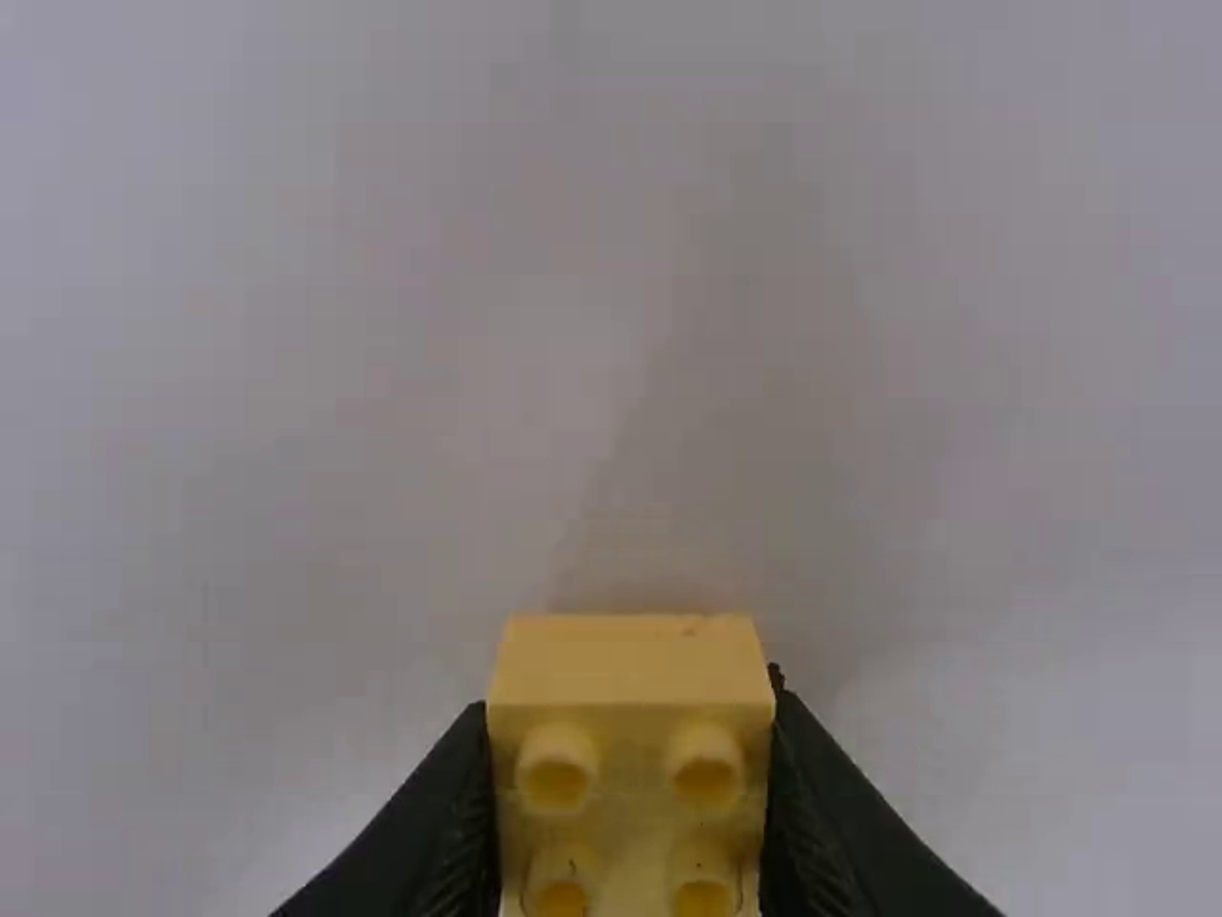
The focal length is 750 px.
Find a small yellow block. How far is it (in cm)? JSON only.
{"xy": [631, 721], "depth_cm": 8.1}
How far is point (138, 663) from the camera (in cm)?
11.4
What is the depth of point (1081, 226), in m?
0.09
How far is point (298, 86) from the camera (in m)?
0.09
